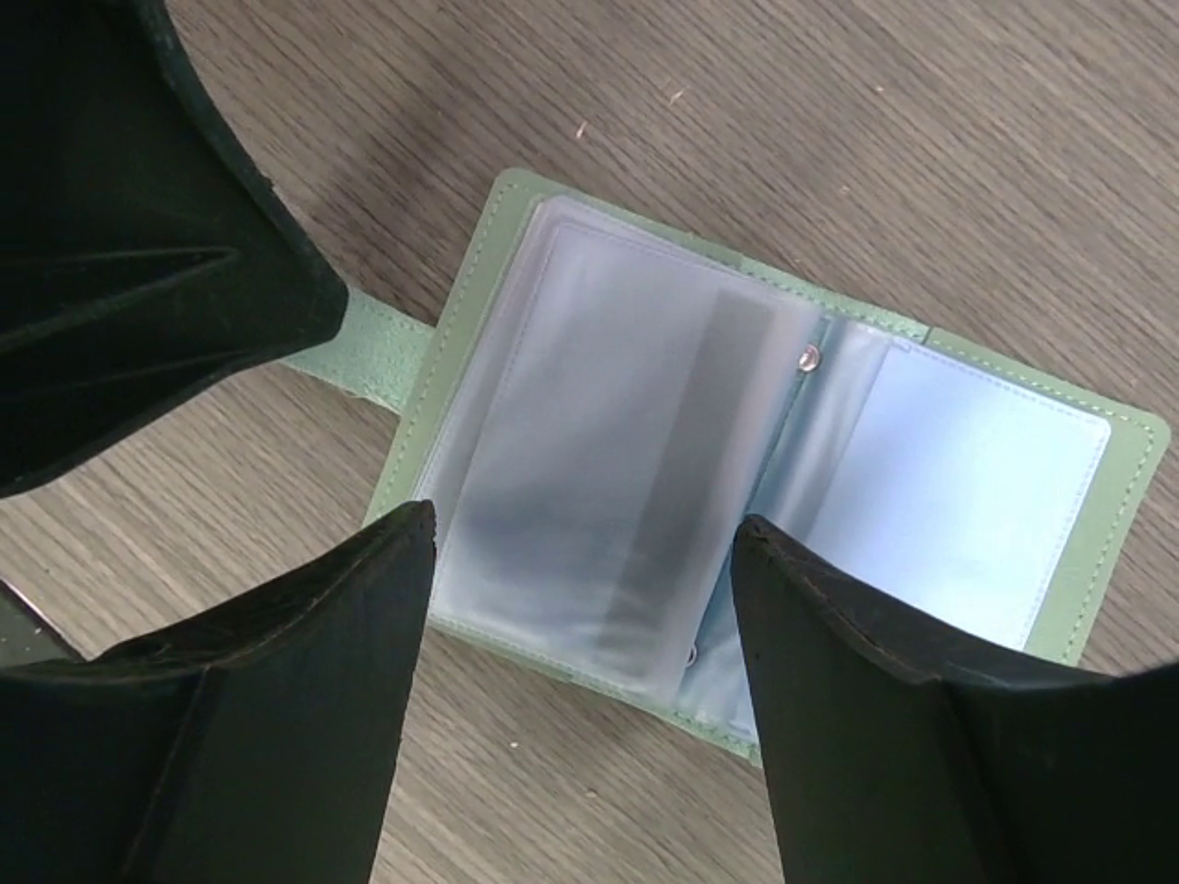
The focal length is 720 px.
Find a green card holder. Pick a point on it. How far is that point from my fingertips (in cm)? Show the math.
Where the fingertips would meet: at (578, 528), depth ~ 14.9 cm
Green card holder: at (415, 369), depth ~ 16.7 cm
Ahead = object depth - fingertip depth = 16.7 - 14.9 = 1.8 cm
Right of the fingertips ~ -3.8 cm
Down from the fingertips ~ -3.5 cm
Straight-line distance = sqrt(ahead**2 + right**2 + down**2) = sqrt(1.8**2 + (-3.8)**2 + (-3.5)**2) = 5.5 cm
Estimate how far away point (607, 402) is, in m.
0.16
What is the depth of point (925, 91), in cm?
15.9
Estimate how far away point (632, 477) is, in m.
0.16
